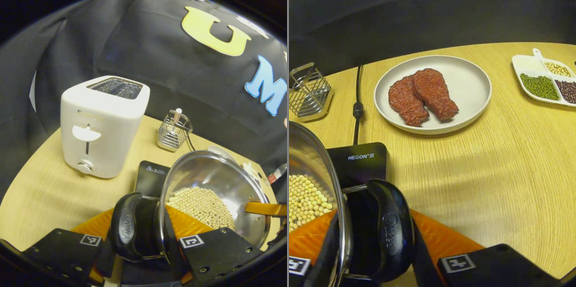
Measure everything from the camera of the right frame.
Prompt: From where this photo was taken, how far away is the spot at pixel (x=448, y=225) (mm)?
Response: 206 mm

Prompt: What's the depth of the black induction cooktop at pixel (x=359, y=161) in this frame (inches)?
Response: 7.7 in

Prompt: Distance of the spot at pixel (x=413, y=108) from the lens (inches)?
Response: 11.5 in

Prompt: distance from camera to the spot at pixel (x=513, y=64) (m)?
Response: 0.335 m

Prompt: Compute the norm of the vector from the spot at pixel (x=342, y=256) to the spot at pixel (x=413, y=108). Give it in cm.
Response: 25.6 cm

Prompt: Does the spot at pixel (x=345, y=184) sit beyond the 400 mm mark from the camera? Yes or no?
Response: No

